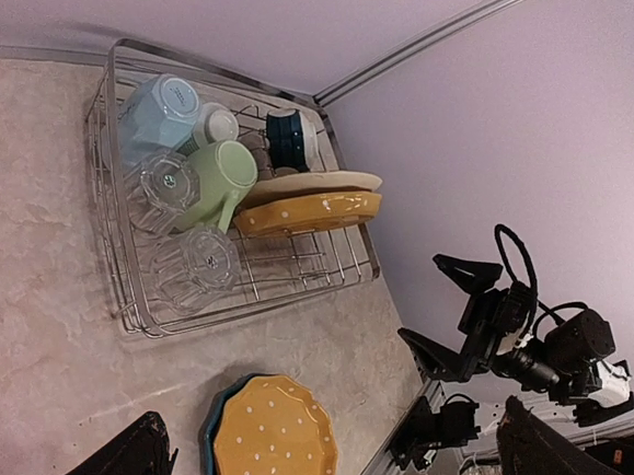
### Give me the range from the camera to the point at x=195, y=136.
Around 16.5 inches.

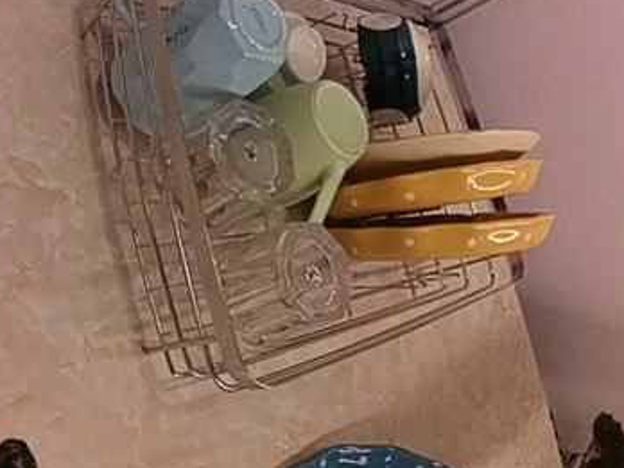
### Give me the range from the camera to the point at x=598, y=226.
Around 33.9 inches.

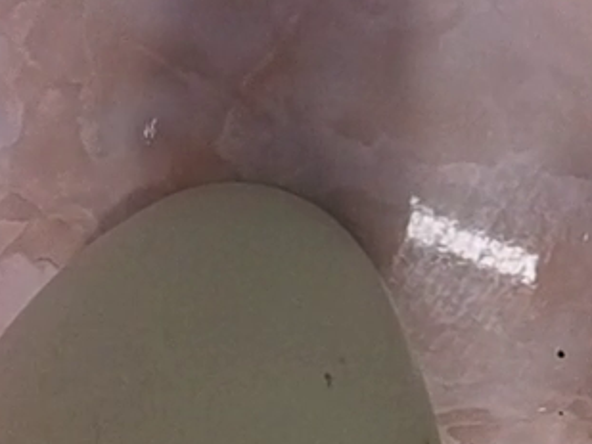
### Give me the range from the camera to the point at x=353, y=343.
Around 3.6 inches.

